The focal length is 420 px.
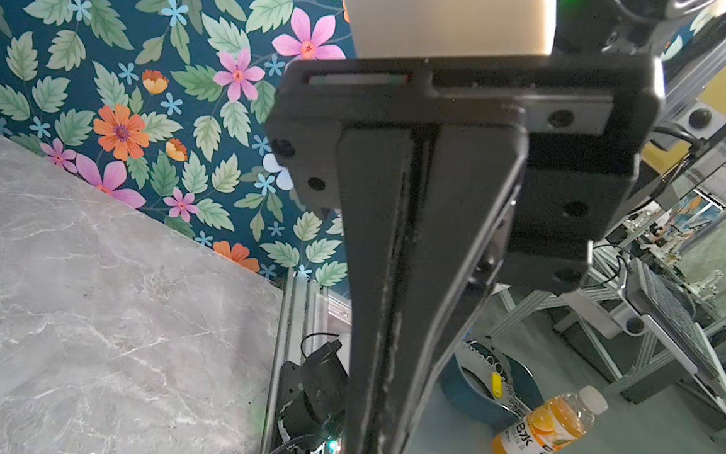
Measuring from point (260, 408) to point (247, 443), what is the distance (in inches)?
2.11

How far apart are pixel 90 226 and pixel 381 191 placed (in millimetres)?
603

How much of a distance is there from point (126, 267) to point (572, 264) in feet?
1.880

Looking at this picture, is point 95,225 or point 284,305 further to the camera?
point 284,305

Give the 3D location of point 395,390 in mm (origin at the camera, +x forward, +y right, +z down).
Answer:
(95, 7, 35)

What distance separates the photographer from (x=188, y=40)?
0.605m

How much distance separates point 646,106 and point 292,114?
3.52 inches

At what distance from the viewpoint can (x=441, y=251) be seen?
0.334 feet

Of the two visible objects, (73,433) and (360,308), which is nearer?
(360,308)

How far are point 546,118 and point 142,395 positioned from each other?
0.484 metres

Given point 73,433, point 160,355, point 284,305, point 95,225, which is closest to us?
point 73,433

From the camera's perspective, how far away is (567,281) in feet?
0.478

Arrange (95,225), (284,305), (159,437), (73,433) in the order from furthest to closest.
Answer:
1. (284,305)
2. (95,225)
3. (159,437)
4. (73,433)

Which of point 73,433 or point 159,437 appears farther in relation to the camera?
point 159,437

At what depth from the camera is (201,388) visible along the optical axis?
0.495 m

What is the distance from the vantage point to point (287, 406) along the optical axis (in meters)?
0.530

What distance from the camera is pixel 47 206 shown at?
0.538 metres

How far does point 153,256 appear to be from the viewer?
59.9 centimetres

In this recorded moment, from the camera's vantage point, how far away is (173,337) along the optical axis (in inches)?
20.52

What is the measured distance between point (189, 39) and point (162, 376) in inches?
17.44

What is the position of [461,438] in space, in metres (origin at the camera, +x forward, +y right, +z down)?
(0.753, 0.169, 0.353)

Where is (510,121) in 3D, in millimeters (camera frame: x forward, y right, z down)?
(108, 34, -23)

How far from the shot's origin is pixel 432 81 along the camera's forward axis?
11.9cm
